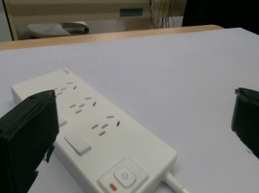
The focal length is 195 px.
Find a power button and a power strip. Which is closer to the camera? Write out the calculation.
Power button: pixel (123, 178), depth ≈ 17.0 cm
Power strip: pixel (96, 135), depth ≈ 20.7 cm
Comparison: 17.0 < 20.7
Closer to the camera: power button
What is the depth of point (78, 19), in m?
1.483
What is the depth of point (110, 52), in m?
0.427
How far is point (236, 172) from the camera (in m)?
0.213
